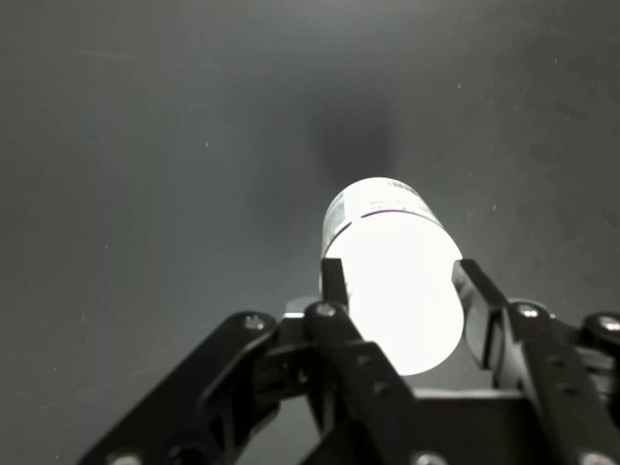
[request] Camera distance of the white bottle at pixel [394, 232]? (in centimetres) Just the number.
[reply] 17.1
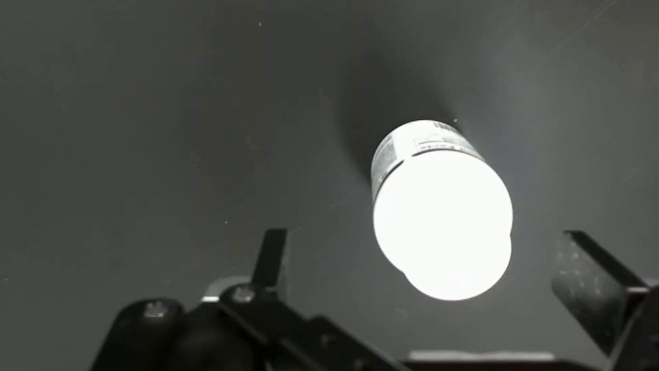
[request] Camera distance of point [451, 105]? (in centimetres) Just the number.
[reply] 25.9
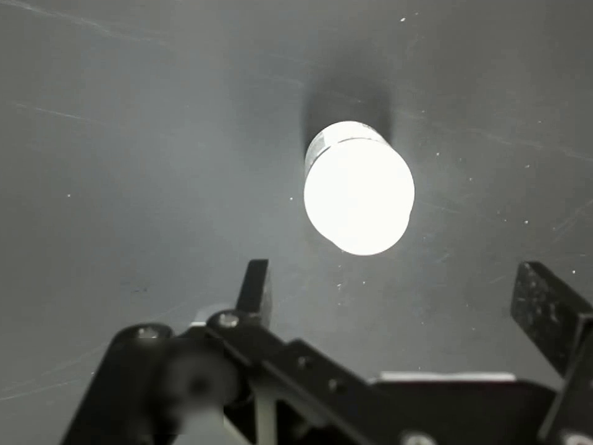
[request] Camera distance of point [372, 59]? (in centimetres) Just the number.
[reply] 27.8
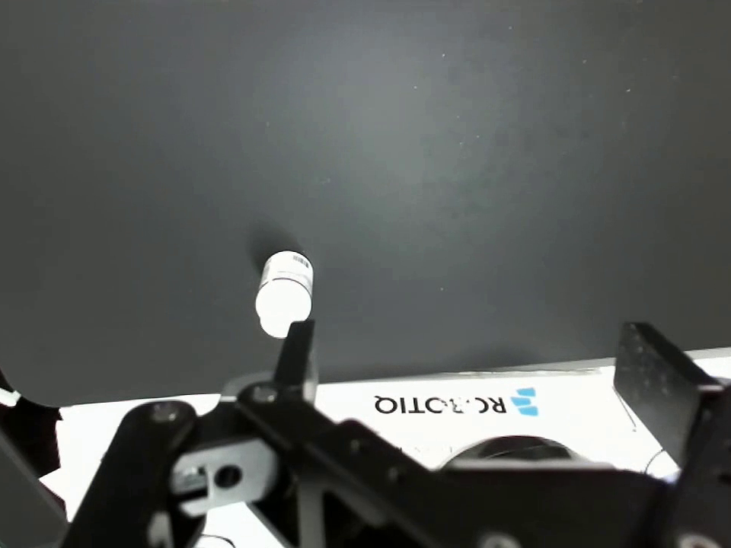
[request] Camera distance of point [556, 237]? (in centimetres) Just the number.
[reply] 63.7
